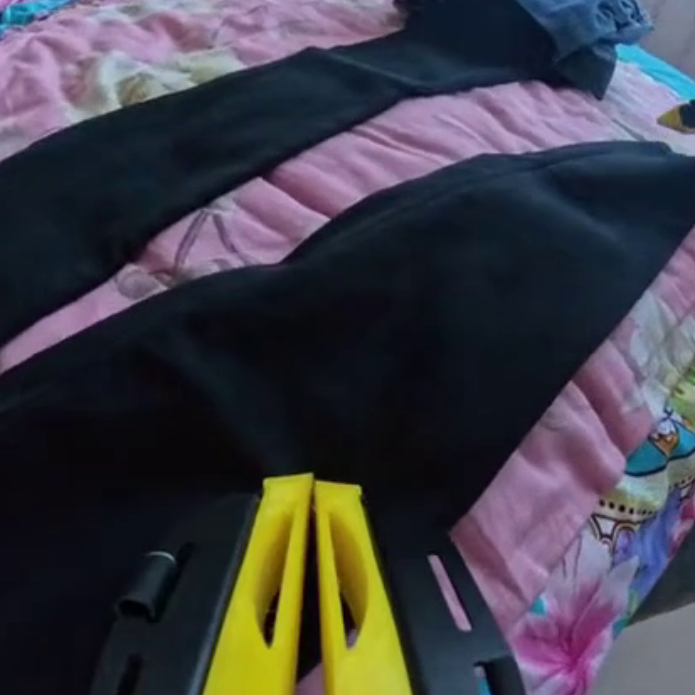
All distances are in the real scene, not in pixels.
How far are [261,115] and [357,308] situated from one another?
0.775 feet

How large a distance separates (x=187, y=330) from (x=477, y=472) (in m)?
0.153

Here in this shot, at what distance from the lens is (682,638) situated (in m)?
0.799

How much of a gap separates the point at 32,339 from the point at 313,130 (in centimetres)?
26.3

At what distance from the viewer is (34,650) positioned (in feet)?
0.424

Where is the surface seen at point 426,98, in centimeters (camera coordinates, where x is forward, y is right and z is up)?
(43.8, 7.6, 24.5)

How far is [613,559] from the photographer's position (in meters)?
0.220

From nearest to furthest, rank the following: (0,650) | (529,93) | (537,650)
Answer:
(0,650)
(537,650)
(529,93)

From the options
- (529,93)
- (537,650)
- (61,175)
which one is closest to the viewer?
(537,650)

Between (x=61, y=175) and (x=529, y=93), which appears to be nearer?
(x=61, y=175)

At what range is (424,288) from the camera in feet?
0.890

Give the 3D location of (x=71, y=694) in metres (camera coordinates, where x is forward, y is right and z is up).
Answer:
(0.124, -0.105, -0.123)

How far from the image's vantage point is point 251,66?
460 mm

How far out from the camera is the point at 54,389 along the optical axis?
18.8 cm

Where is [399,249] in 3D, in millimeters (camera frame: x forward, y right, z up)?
(287, 31, 59)

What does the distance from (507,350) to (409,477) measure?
0.323 ft

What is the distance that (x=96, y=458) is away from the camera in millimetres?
178

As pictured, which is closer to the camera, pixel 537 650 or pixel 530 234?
pixel 537 650

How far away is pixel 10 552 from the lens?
0.482 ft

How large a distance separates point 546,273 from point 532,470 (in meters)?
0.140

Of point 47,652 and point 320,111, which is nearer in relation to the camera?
point 47,652

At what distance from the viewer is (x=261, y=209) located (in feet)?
1.026

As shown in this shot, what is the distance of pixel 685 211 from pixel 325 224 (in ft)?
1.242
